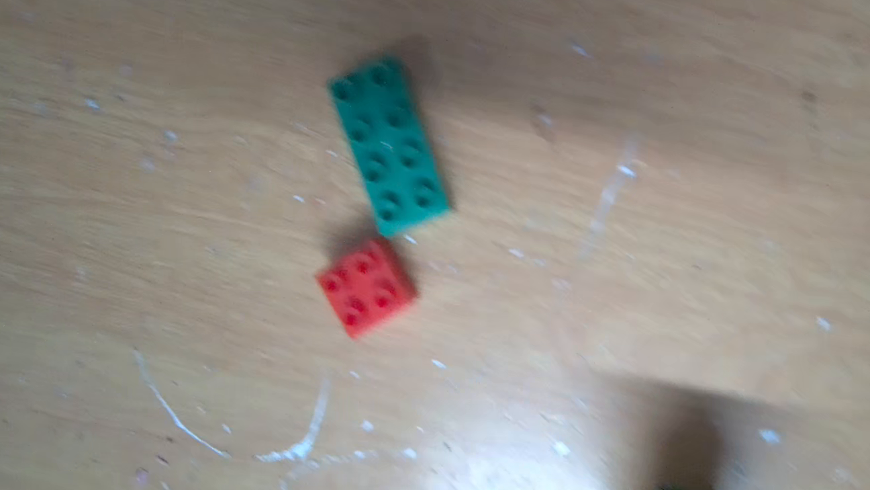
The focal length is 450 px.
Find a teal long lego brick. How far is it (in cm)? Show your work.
Location: (372, 93)
Endpoints: (355, 158), (425, 134)
Size in pixels = sqrt((425 - 355)^2 + (158 - 134)^2) = 74 px
Physical size ≈ 3.2 cm
Distance from the camera = focal length * physical size / size in pixels = 450 * 3.2 / 74 = 19.5 cm
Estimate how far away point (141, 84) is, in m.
0.206
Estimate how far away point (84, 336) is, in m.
0.226
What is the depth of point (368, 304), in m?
0.202
